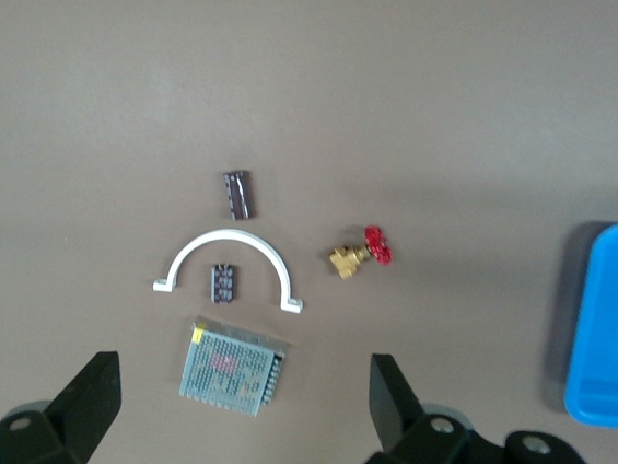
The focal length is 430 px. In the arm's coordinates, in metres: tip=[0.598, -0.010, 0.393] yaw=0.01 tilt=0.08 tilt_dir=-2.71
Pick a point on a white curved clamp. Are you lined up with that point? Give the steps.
White curved clamp: pixel (232, 234)
Where the gripper would land: (286, 227)
Gap right in the picture ≈ -0.069 m
Gap up in the picture ≈ -0.006 m
Picture right, in the arm's axes = (cos(yaw), sin(yaw)) = (cos(0.01), sin(0.01)) = (1.000, 0.010)
Picture up, in the arm's axes = (-sin(yaw), cos(yaw)) = (-0.010, 1.000)
Move = gap right · picture right + gap up · picture up = -0.069 · (1.000, 0.010) + (-0.006) · (-0.010, 1.000) = (-0.069, -0.007) m
Target = tip + move = (0.598, -0.010) + (-0.069, -0.007) = (0.529, -0.017) m
Length of the move = √((-0.069)² + (-0.007)²) = 0.069 m
Lined up (within 0.02 m)? 0.069 ≥ 0.02, so no
